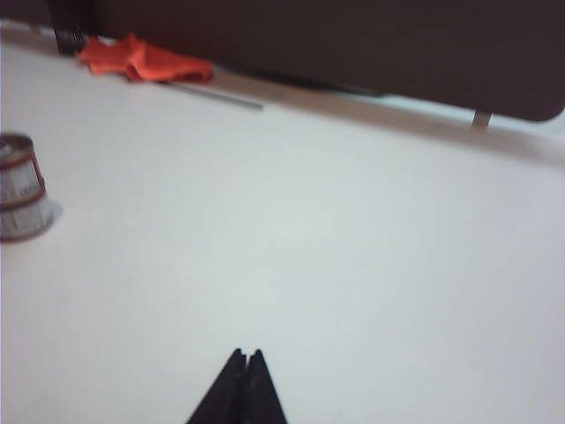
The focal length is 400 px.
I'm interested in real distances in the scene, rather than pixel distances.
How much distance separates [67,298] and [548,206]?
1.568 ft

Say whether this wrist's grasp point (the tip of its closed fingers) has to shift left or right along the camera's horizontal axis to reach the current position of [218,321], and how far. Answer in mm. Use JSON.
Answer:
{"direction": "left", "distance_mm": 40}

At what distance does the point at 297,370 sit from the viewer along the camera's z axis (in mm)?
255

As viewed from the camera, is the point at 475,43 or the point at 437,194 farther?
the point at 475,43

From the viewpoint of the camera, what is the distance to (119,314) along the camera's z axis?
0.28 m

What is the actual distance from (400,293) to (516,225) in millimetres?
177

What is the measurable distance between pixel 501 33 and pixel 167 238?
20.66 inches

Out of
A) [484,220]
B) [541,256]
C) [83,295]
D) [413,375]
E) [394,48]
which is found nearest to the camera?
[413,375]

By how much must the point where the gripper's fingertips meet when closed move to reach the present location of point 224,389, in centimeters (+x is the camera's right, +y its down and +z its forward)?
(-0.4, -0.1, -1.4)

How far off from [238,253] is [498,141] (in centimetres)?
45.0

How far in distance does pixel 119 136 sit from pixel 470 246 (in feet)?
1.43

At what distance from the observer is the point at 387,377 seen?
0.26 m

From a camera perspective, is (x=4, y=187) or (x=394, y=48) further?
(x=394, y=48)

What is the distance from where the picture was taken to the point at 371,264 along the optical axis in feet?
1.13

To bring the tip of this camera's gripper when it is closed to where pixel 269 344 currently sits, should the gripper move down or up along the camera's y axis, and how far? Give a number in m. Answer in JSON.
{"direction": "down", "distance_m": 0.052}

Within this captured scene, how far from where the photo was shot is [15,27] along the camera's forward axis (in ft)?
3.38

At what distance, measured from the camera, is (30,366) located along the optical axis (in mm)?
246

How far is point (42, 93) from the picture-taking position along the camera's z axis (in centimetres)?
64.1

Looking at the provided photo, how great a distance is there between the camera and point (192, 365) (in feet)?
0.83

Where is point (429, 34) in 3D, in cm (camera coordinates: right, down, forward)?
(21.0, -26.0, 59.7)

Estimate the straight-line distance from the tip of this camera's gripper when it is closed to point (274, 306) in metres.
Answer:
0.20

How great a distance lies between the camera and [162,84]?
0.72 m

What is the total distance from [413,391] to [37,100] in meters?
0.65

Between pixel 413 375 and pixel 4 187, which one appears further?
pixel 4 187

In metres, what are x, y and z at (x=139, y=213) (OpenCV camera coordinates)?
(-0.142, 0.002, 0.385)

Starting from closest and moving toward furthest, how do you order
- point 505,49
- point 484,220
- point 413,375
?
point 413,375
point 484,220
point 505,49

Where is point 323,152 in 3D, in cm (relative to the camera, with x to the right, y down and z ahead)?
(4.7, -7.6, 52.5)
